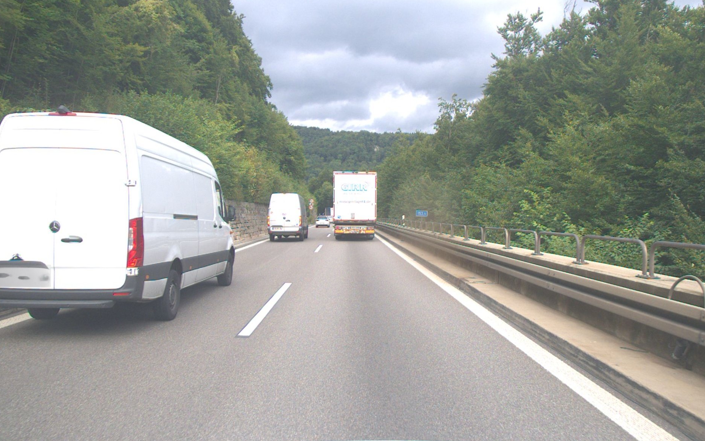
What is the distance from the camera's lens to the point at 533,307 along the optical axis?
9269 mm

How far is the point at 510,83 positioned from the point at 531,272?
3932cm

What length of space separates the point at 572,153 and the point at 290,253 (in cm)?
1281

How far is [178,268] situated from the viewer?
8886mm

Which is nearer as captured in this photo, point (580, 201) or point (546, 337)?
point (546, 337)

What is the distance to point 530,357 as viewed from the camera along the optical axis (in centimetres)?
665

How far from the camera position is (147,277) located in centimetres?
800

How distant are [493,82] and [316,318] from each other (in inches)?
1661

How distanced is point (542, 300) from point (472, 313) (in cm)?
130

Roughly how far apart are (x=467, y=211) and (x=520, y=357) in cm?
3602

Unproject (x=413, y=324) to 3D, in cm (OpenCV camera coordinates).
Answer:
(85, 139, 856)

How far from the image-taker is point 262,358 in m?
6.55

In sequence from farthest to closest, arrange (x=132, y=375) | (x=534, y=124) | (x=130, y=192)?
(x=534, y=124) → (x=130, y=192) → (x=132, y=375)

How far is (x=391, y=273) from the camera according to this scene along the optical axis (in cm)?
1617

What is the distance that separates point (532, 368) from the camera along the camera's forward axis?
6277 millimetres

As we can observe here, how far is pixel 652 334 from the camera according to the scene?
6.42m

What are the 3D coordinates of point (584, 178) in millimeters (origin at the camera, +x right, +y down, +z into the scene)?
(8880, -1516, 23186)

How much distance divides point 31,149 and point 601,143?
24.7 m

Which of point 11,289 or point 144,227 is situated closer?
point 11,289

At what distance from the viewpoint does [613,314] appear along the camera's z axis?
736 cm

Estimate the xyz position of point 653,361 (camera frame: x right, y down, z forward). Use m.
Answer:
(2.91, 1.30, 5.88)

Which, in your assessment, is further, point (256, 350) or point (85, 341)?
point (256, 350)

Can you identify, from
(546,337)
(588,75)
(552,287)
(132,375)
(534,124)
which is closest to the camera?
(132,375)
